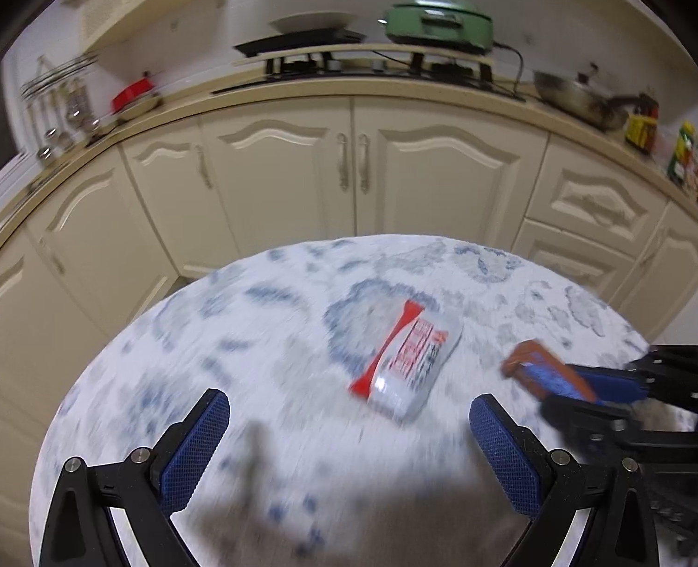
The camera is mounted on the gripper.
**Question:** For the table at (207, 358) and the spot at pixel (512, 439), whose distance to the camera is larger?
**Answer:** The table at (207, 358)

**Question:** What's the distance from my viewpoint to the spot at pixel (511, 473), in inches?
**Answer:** 2.7 inches

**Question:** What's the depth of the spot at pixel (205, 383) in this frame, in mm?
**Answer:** 158 millimetres

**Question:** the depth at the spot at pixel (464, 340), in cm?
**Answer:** 17.4 centimetres

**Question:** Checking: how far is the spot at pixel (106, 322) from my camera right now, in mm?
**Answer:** 802 millimetres

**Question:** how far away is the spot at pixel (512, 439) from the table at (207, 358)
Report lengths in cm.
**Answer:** 17.4 centimetres

